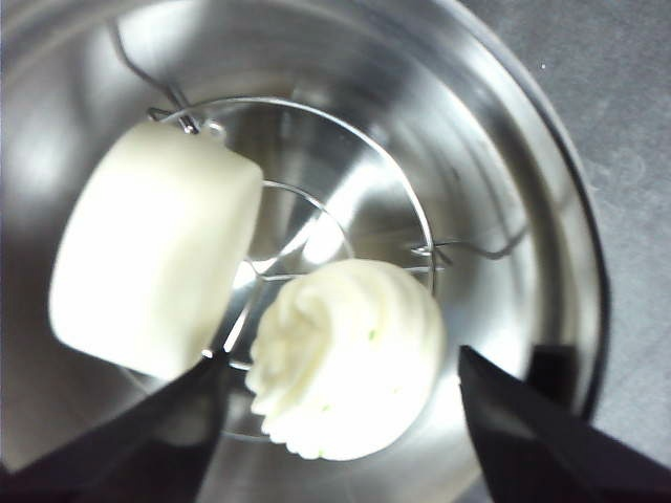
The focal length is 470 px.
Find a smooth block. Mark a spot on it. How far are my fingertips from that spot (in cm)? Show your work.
Where the fingertips would meet: at (347, 363), depth: about 12.3 cm
Smooth block: at (152, 258), depth: about 10.2 cm
Ahead = object depth - fingertip depth = 10.2 - 12.3 = -2.1 cm
Right of the fingertips: about -4.2 cm
Down from the fingertips: about -2.8 cm
Distance = sqrt(ahead^2 + right^2 + down^2) = sqrt((-2.1)^2 + (-4.2)^2 + (-2.8)^2) = 5.5 cm
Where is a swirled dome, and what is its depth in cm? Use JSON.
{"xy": [346, 356], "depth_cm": 11.5}
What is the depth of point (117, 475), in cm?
7.3
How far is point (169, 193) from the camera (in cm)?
10.4
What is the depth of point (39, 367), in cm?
12.6
